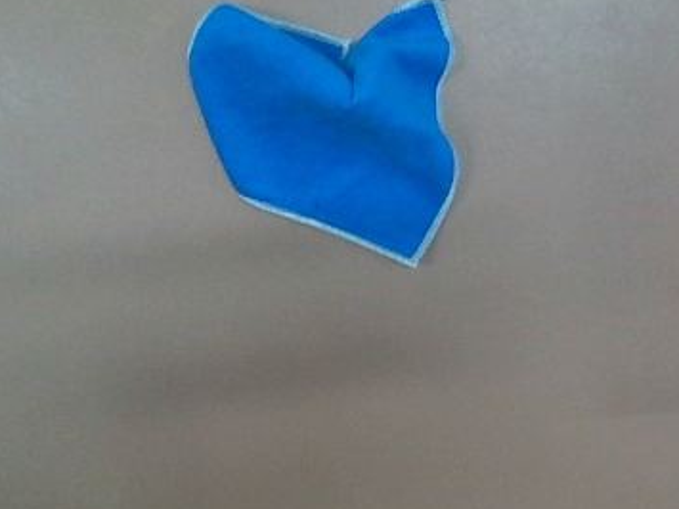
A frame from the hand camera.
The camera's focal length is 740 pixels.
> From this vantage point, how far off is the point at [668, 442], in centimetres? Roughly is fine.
61 cm.
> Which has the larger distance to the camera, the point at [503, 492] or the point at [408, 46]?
The point at [503, 492].
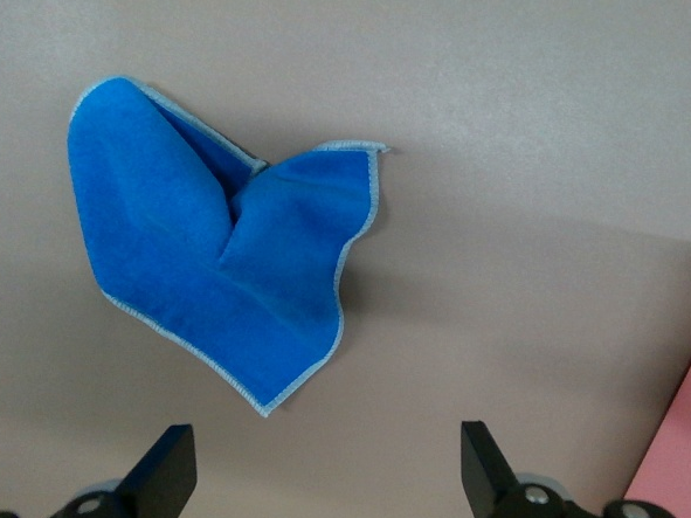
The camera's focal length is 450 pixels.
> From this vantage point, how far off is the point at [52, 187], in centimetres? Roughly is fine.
32 cm.
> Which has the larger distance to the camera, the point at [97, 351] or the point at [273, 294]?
The point at [97, 351].
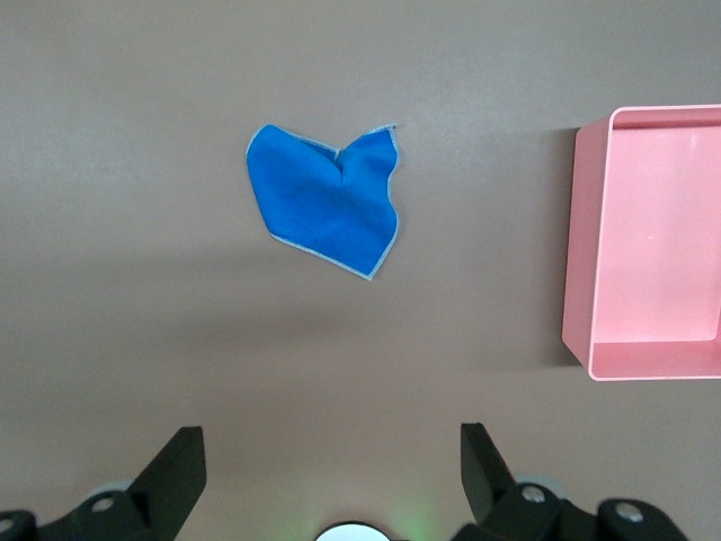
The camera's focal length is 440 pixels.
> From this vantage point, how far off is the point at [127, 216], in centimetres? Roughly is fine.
61 cm.
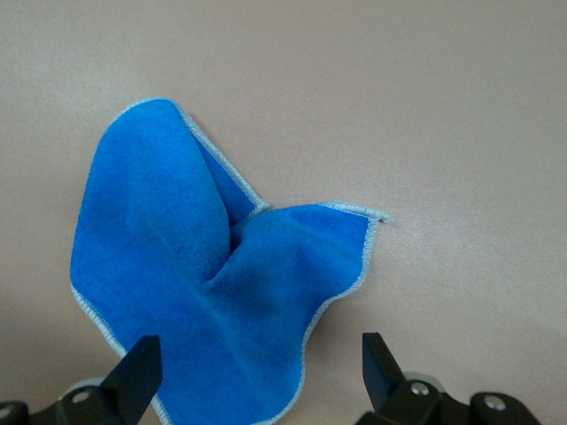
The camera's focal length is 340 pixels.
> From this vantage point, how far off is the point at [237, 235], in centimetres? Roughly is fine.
19 cm.
